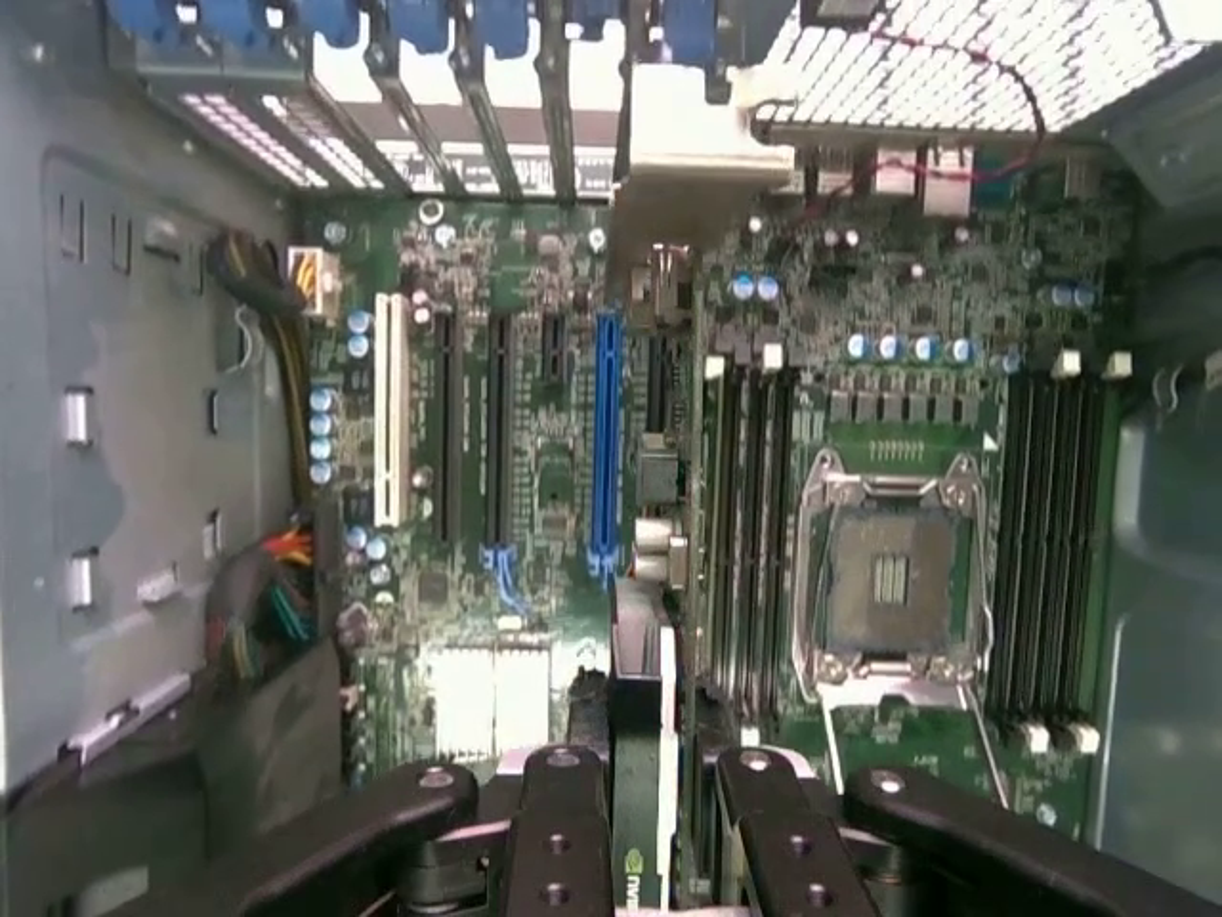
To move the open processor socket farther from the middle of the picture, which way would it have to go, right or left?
right
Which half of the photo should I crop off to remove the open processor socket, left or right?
right
